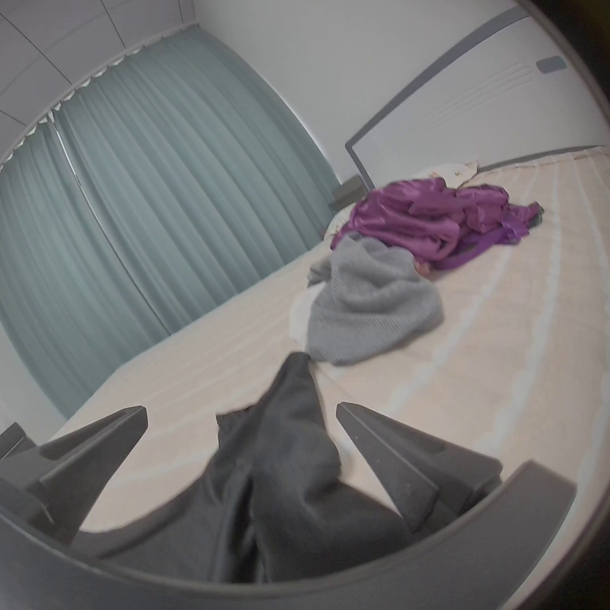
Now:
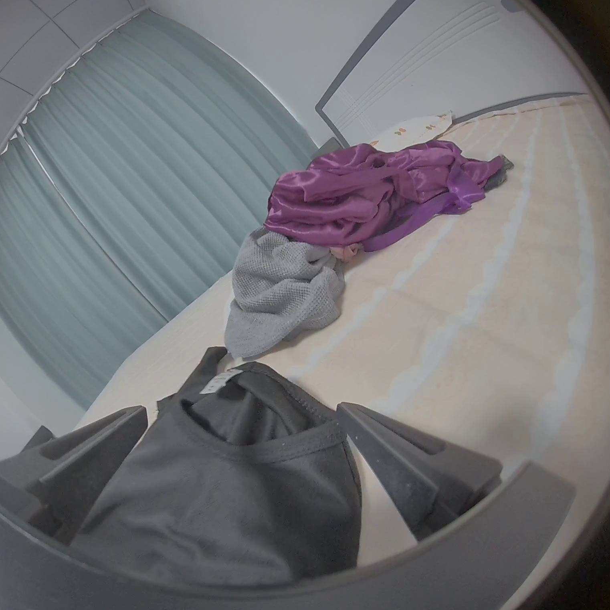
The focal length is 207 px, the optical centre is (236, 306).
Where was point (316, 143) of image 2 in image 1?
[339, 179]
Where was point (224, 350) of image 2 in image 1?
[310, 356]
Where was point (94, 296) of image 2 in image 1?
[95, 296]
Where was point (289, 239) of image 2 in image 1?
[388, 246]
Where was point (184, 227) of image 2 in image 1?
[202, 241]
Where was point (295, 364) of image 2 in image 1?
[420, 361]
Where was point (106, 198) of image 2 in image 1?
[126, 198]
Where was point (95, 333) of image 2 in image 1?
[89, 335]
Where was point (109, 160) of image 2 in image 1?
[137, 161]
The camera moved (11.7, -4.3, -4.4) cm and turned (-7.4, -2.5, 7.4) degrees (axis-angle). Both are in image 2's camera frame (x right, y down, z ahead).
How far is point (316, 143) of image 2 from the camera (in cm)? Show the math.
Same point in image 1: (339, 179)
Lens distortion: too large to triangulate
Depth ≈ 117.0 cm
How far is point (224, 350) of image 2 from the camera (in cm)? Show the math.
Same point in image 1: (310, 356)
Lens distortion: small
Corrected for the turn = (310, 356) rotated by (7.4, 2.5, -7.4) degrees = (323, 319)
Parallax in x = 323 - 224 = 99 px
Pixels from centre = 323 - 236 = 87 px
Depth = (focal length · move right - pixels from centre · move ahead) / parallax = (207 · 11.7 - 87 · (-4.4)) / 99 = (2421.9 - (-382.8)) / 99 = 2804.7 / 99 = 28.3 cm
